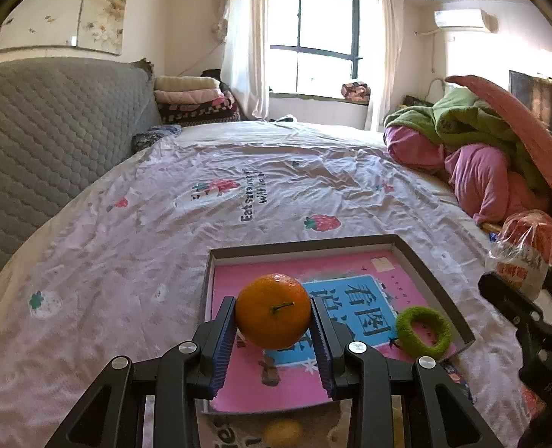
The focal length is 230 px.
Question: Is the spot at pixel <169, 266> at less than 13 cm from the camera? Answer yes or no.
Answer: no

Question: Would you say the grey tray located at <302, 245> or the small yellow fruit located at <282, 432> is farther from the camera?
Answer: the grey tray

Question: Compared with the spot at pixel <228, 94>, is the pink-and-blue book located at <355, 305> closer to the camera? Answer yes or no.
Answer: yes

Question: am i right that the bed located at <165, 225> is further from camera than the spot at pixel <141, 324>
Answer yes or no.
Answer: yes

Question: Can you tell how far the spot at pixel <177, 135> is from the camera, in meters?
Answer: roughly 1.218 m

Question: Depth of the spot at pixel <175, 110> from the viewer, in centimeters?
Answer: roughly 150.7 cm

